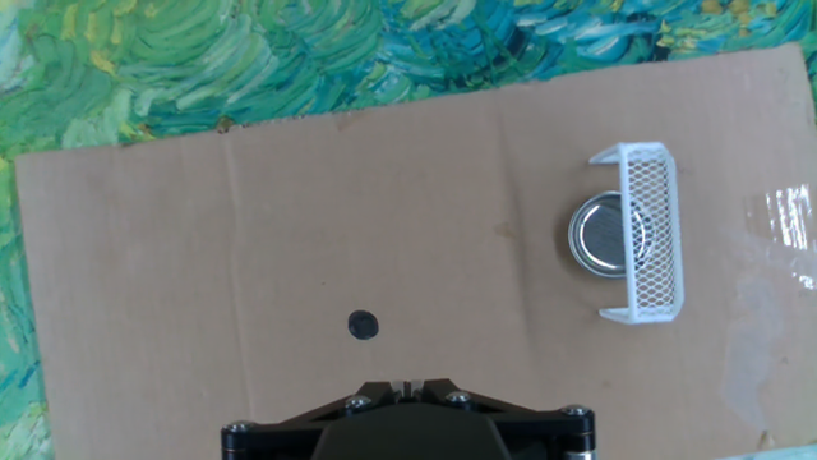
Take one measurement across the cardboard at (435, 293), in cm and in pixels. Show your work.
Physical span ≈ 52.0 cm
Edges: (40, 347), (789, 246)
Apparent span = √((789 − 40)² + (347 − 246)²) = 756 px
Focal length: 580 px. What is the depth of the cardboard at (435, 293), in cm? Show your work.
Depth = focal length × physical span / apparent span = 580 × 52.0 / 756 = 39.9 cm
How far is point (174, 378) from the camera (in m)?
0.394
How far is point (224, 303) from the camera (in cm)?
39.7
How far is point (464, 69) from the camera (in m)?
0.411
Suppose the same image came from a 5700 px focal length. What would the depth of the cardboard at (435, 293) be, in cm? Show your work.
Depth = focal length × physical span / apparent span = 5700 × 52.0 / 756 = 392.1 cm
